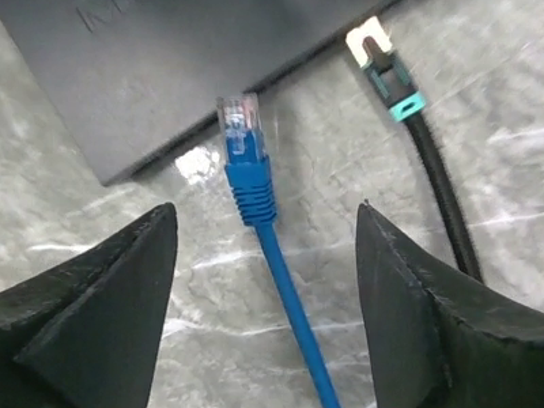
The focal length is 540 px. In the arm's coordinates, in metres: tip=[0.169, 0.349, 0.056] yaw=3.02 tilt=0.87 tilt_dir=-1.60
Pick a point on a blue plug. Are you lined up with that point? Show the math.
Blue plug: at (242, 150)
Going straight down, the gripper lands at: (273, 210)
Error right in the picture ~ -0.008 m
Error up in the picture ~ 0.019 m
Picture right, in the arm's axes = (cos(yaw), sin(yaw)) = (cos(3.02), sin(3.02)) = (-0.993, 0.121)
Picture up, in the arm's axes = (-sin(yaw), cos(yaw)) = (-0.121, -0.993)
Move = error right * picture right + error up * picture up = -0.008 * (-0.993, 0.121) + 0.019 * (-0.121, -0.993) = (0.006, -0.020) m
Goal = tip + move = (0.169, 0.349) + (0.006, -0.020) = (0.175, 0.329) m
Distance to move = sqrt(0.006**2 + (-0.020)**2) = 0.021 m
Lined up (within 0.02 m)? 0.021 >= 0.02, so no
